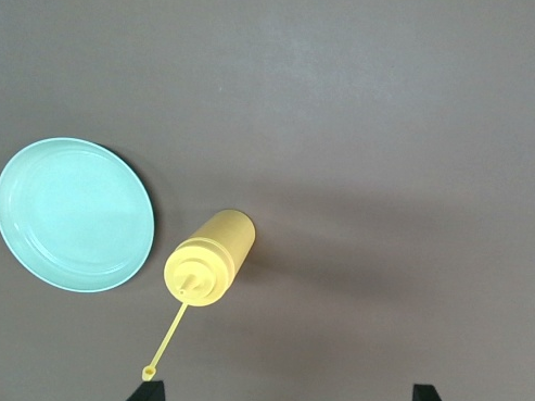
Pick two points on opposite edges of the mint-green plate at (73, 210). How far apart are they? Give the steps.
Real span ≈ 19.9 cm
Edge pixels: (74, 139), (74, 290)
Span in the image = 290 - 139 = 151 px
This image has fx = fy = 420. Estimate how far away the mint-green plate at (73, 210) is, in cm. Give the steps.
Depth = focal length × real span / span in the image = 420 × 19.9 / 151 = 55.4 cm
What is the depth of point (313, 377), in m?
0.614
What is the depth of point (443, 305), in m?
0.581
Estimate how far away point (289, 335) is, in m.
0.595
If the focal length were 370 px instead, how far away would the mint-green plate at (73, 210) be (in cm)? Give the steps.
Depth = focal length × real span / span in the image = 370 × 19.9 / 151 = 48.8 cm
